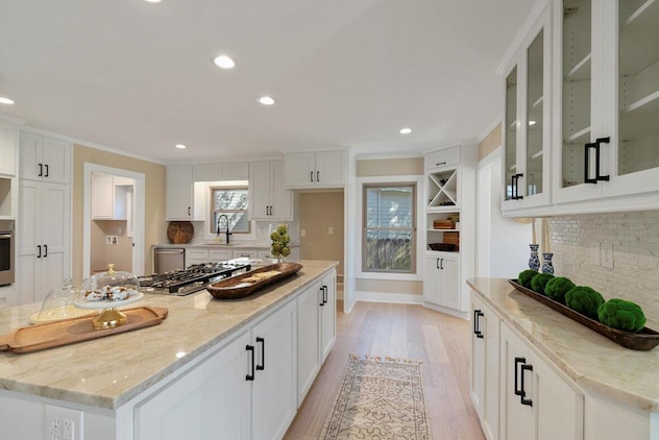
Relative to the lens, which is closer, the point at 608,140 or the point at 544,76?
the point at 608,140

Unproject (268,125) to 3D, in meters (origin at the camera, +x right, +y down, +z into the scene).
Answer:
(-0.70, -1.09, 3.49)

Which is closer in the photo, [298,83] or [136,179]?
[298,83]

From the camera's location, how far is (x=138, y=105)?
9.48 ft

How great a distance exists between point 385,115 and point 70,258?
4.34 m

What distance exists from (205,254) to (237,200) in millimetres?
1165

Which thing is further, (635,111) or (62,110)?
(62,110)

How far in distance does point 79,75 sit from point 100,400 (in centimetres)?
258

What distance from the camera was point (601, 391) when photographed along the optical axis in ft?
2.62

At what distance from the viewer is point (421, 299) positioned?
4.86m

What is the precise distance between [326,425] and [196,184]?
4.68 meters

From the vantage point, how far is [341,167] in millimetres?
4450

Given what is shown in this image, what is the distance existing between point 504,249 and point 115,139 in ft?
17.7

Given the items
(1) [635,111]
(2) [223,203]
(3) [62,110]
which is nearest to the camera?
(1) [635,111]

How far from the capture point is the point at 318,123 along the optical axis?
342 cm

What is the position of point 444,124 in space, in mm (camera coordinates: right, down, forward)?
(1313, -1085, 3436)

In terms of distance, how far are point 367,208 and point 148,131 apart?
131 inches

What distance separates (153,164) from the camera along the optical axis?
5299 millimetres

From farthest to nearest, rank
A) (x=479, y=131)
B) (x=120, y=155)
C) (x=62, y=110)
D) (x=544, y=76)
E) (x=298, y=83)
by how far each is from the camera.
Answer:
(x=120, y=155) > (x=479, y=131) > (x=62, y=110) > (x=298, y=83) > (x=544, y=76)

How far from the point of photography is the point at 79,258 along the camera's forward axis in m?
4.11

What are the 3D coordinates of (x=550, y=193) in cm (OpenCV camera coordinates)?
(105, -13, 143)

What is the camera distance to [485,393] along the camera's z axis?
5.78 feet

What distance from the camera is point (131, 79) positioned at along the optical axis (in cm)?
236
